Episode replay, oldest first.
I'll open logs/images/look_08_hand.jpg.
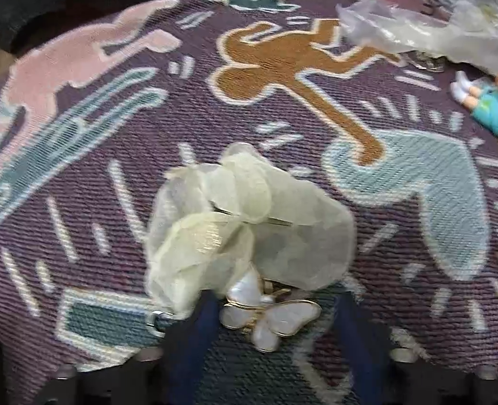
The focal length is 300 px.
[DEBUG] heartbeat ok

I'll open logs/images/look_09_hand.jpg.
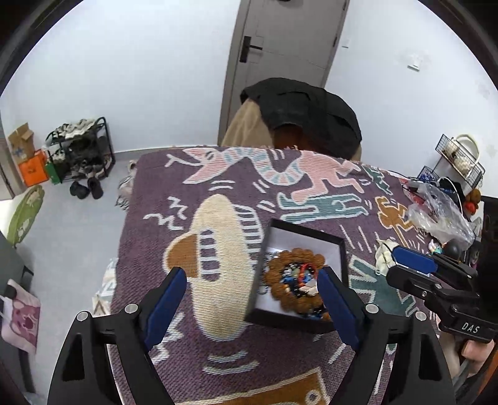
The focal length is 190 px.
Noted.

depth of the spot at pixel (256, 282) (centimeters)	18.4
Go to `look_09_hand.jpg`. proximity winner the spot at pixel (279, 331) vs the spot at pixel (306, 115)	spot at pixel (279, 331)
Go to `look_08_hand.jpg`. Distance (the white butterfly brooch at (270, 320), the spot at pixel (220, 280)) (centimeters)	2.8
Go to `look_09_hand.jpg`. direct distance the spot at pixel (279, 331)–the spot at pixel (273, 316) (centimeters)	5.3
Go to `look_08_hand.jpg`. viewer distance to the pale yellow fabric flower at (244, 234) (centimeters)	13.2
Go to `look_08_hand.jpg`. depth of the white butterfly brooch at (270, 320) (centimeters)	11.6
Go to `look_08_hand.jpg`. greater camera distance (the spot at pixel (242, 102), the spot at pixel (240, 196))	spot at pixel (242, 102)
